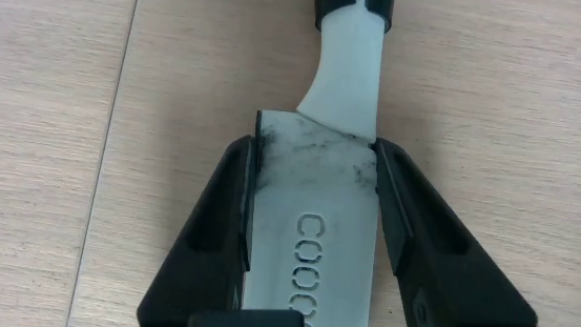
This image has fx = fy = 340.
Input: Does the point at 415,190 lie farther from the camera than the point at 245,11? True or false?
Output: false
